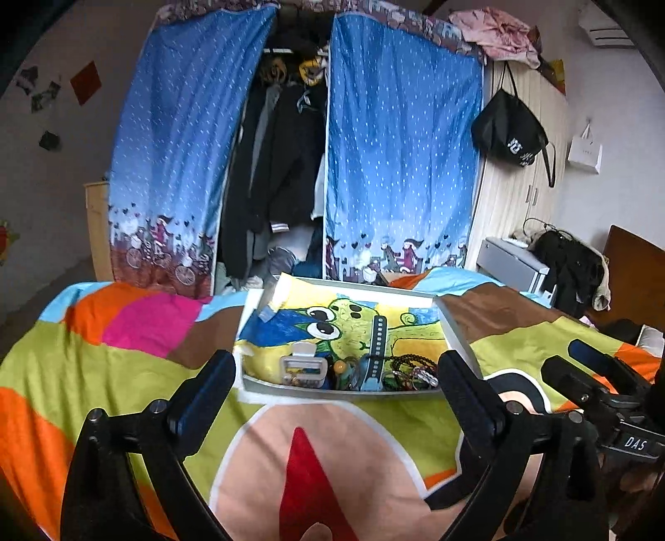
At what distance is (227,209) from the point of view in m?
0.897

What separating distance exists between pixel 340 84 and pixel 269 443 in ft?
3.393

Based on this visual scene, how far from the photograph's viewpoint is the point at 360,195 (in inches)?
36.97

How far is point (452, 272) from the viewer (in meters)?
0.675

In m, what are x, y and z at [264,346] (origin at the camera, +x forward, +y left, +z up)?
(0.362, 0.104, -0.099)

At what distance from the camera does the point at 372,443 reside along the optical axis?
0.274 meters

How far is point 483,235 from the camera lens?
1087mm

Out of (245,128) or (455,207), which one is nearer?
(245,128)

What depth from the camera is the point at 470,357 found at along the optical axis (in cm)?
36.9

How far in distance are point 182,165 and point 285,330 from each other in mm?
824

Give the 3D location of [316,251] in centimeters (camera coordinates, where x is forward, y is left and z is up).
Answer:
(133.9, 9.4, 14.9)

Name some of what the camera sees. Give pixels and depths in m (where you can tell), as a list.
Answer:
- colourful bedspread [104,354]
- shallow white tray [453,329]: 0.436 m
- small white clip box [300,366]: 0.310 m
- black bag [509,133]: 0.725 m
- dark strap [376,354]: 0.292 m

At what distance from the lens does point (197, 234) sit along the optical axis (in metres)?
0.892

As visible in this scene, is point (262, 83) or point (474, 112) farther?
point (474, 112)

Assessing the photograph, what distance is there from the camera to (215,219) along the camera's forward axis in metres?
0.903

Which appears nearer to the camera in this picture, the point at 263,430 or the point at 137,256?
the point at 263,430

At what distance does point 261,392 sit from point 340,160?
81.4cm

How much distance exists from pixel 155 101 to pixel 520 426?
127.2cm
